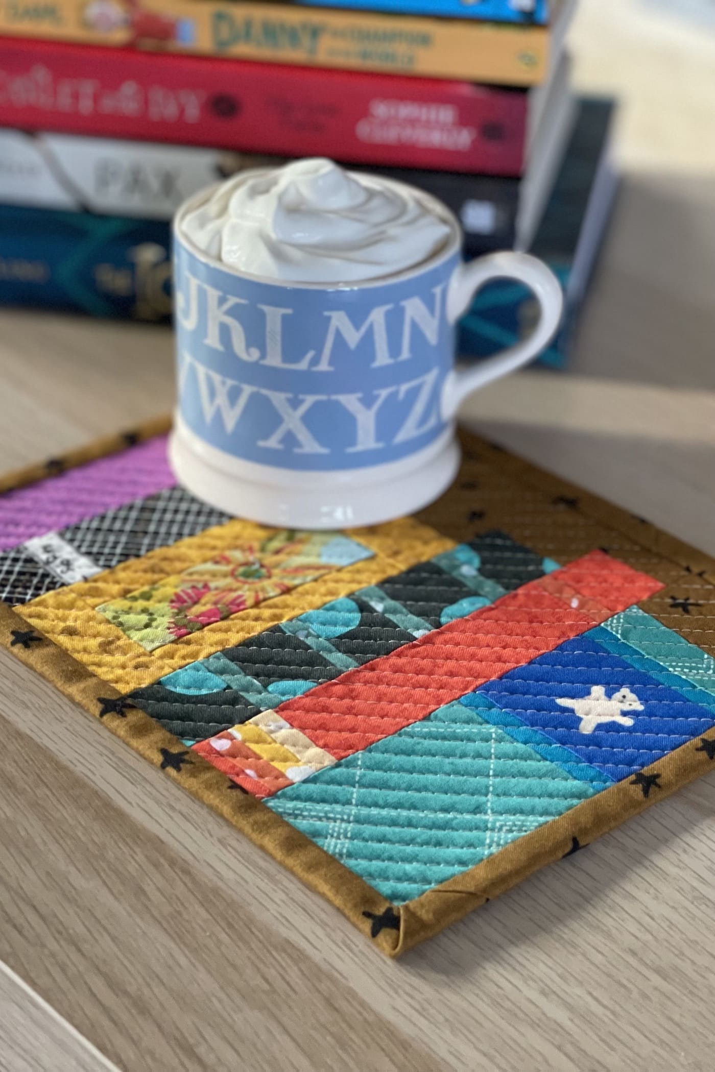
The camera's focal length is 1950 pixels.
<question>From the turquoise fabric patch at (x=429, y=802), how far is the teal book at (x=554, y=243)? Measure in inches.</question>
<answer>10.3in.</answer>
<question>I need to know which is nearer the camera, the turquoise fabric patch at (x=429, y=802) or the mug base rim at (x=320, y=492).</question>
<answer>The turquoise fabric patch.</answer>
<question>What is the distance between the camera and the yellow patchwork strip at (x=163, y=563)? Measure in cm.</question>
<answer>59.3cm.</answer>
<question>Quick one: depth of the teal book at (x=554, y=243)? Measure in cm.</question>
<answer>70.4cm.</answer>
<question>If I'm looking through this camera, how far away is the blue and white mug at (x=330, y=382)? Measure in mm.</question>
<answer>588mm.</answer>
